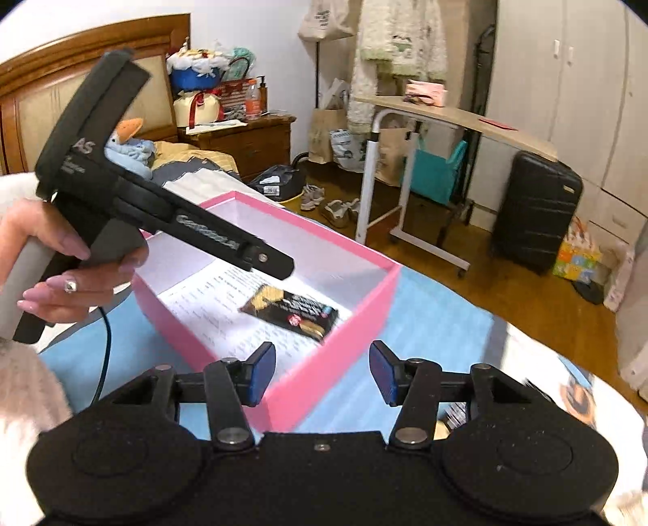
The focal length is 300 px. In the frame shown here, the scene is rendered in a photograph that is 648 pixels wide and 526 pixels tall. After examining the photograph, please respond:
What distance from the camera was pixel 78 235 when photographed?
12.0 cm

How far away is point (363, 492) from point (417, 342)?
0.34 m

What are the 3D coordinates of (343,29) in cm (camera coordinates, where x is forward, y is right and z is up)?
(111.0, 11.2, 126.1)

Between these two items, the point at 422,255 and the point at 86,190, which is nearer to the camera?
the point at 86,190

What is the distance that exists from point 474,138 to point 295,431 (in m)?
1.42

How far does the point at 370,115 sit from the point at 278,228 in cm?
100.4

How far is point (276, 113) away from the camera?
3.663 feet

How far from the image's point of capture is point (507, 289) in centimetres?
109.5

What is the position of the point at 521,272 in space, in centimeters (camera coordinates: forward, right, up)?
(117.9, 92.5, 4.5)

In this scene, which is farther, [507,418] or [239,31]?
[239,31]

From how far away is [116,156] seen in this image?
62.3 centimetres

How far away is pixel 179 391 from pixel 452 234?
1.50 metres

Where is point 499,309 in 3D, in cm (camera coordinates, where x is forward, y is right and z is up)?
(101.0, 68.4, -10.6)

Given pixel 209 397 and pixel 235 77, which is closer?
pixel 209 397

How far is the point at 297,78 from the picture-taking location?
139.0 centimetres

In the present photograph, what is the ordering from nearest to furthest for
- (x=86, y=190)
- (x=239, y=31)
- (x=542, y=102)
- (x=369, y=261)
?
1. (x=86, y=190)
2. (x=369, y=261)
3. (x=542, y=102)
4. (x=239, y=31)

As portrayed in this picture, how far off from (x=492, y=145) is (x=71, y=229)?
5.005 feet

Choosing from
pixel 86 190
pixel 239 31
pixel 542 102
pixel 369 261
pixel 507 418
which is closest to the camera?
pixel 507 418

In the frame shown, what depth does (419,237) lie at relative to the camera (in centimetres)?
129.4

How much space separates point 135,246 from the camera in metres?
0.17

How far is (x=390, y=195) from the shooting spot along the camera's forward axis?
1.50 m

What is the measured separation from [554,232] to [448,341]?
3.644 feet

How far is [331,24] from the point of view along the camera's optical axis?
43.30 inches
